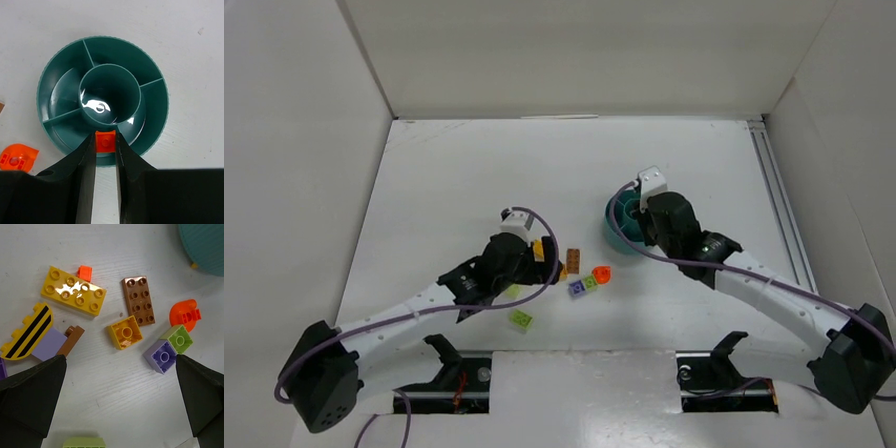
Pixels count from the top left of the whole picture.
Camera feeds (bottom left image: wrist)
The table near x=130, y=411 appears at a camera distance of 0.240 meters.
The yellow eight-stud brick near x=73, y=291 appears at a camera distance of 0.201 meters.
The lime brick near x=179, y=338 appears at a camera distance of 0.245 meters.
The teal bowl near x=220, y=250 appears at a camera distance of 0.209 meters.
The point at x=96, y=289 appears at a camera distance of 0.205 meters.
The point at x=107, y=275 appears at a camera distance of 0.233 meters.
